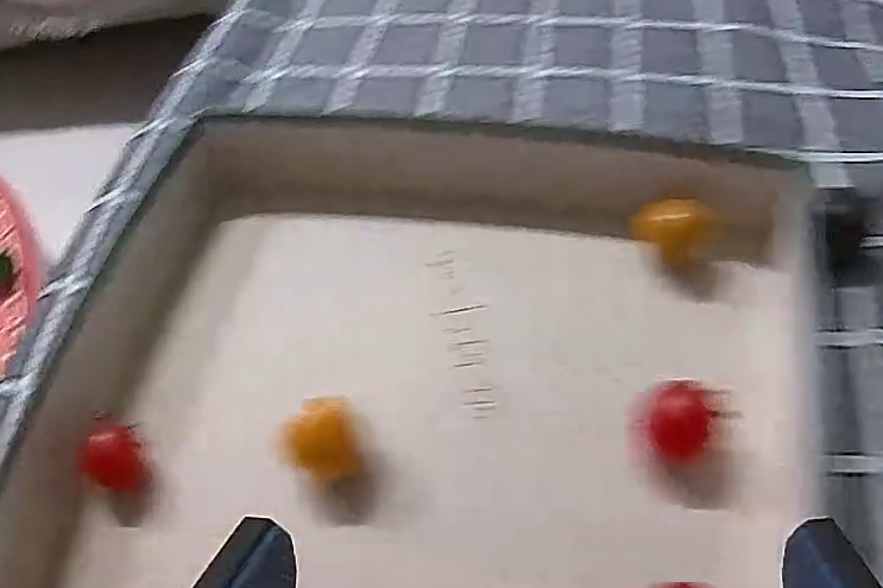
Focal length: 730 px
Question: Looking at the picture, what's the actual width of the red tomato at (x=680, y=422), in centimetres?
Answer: Roughly 1.9 centimetres.

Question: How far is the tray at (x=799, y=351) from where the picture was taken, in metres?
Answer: Roughly 0.188 metres.

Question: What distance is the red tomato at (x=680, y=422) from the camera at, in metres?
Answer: Roughly 0.180 metres.

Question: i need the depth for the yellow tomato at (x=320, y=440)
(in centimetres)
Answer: Roughly 17.7 centimetres.

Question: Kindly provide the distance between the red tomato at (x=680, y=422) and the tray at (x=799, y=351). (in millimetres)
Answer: Roughly 39 millimetres.

